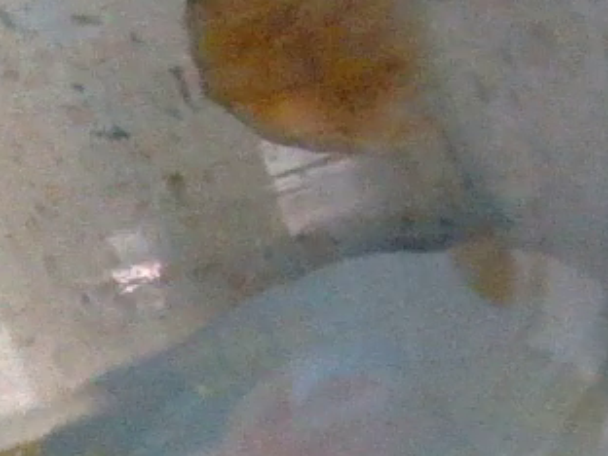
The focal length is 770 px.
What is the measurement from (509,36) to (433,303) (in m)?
0.034

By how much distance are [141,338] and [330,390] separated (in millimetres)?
28

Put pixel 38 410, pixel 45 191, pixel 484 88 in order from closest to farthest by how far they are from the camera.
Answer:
pixel 484 88 < pixel 45 191 < pixel 38 410

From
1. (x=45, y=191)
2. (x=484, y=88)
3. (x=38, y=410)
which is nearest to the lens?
(x=484, y=88)

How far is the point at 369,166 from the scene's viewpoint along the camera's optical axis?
0.088m

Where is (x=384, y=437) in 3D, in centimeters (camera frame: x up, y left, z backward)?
(-2.5, -1.0, -9.2)

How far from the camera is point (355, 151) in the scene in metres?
0.087

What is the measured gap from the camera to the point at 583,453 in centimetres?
8.7

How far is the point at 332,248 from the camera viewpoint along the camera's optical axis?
0.095 metres

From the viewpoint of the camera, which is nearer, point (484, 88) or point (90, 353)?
point (484, 88)

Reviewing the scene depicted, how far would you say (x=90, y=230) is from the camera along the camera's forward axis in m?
0.102

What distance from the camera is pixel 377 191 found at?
89mm

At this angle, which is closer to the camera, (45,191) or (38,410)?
(45,191)

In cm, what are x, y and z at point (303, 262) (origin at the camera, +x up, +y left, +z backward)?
(-0.4, 0.0, -9.6)

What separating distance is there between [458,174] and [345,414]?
0.108 feet

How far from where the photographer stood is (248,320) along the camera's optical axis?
0.104 m

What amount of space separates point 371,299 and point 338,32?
0.034 m

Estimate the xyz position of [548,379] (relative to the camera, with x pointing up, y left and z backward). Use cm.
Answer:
(-1.8, -2.9, -9.0)

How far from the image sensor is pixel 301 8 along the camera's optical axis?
0.082m

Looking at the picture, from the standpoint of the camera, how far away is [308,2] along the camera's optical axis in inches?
3.19

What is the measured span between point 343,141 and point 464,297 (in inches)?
0.97

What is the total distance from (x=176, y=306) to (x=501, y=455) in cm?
4.6

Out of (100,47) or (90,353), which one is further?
(90,353)
